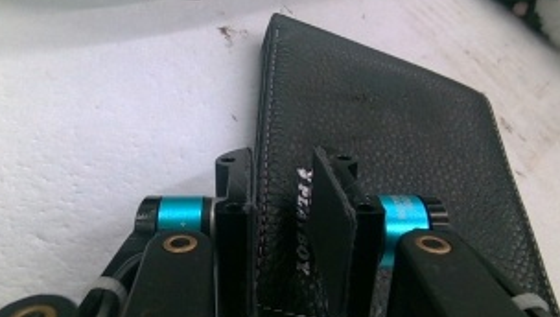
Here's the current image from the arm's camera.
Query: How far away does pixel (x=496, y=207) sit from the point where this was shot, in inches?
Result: roughly 5.6 inches
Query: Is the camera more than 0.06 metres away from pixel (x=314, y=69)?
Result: yep
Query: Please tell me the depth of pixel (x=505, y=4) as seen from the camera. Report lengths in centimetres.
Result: roughly 30.3 centimetres
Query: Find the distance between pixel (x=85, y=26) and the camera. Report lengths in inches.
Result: roughly 5.3 inches
